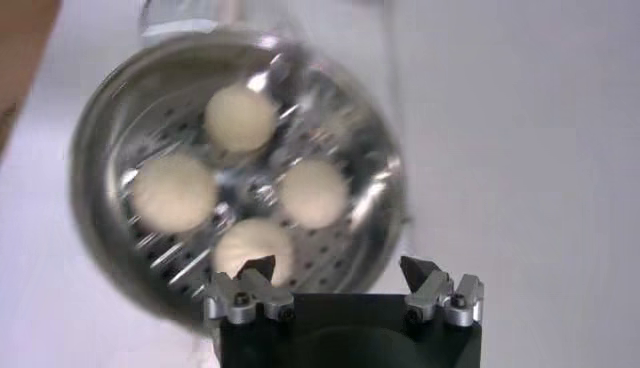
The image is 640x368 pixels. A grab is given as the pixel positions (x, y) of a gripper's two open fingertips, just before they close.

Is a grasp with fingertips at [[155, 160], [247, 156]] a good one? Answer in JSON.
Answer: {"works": false, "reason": "slips"}

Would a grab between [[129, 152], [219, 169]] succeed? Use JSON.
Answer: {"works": false, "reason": "slips"}

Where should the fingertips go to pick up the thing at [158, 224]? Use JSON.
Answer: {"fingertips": [[126, 209], [224, 184]]}

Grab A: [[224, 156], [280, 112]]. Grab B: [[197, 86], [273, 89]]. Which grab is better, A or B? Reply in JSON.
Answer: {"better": "A", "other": "slips"}

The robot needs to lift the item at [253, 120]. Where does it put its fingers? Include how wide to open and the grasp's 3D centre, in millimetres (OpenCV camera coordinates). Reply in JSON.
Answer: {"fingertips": [[199, 114], [279, 130]], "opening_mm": 90, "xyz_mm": [-94, -72, 374]}

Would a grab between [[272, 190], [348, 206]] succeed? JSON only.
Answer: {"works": true}

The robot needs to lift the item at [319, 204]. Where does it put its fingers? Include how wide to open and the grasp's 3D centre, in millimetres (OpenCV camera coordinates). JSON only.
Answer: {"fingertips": [[280, 168], [343, 222]], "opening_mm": 90, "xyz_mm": [-13, 11, 360]}

